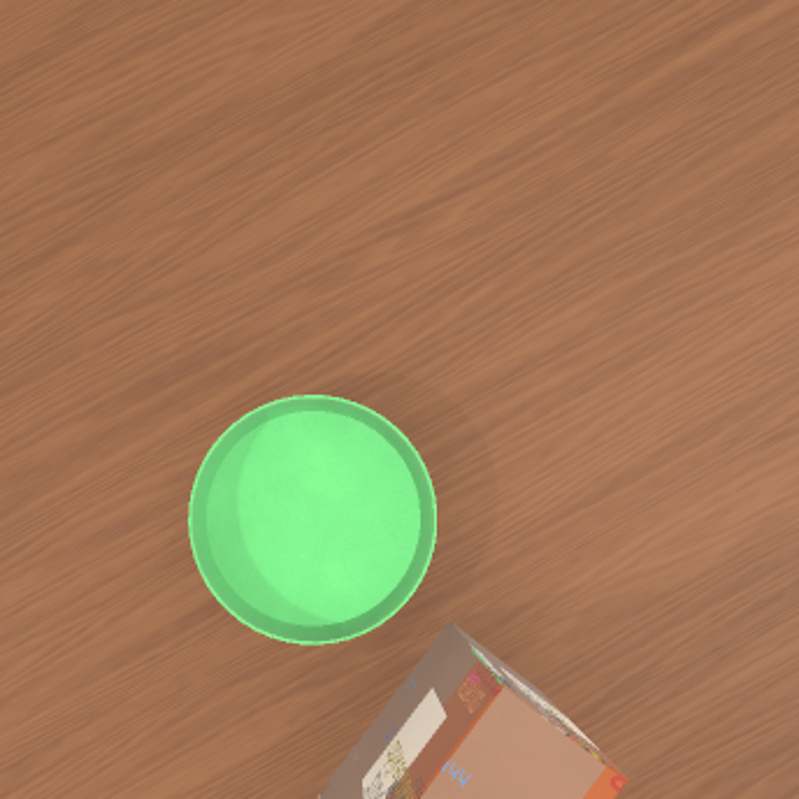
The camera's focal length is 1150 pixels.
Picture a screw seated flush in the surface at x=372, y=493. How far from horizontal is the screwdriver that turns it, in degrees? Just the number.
90
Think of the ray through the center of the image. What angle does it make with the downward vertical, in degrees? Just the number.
5
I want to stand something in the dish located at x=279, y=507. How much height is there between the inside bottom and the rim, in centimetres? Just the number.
1.3
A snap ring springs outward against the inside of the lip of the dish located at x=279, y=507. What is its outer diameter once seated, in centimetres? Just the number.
8.9
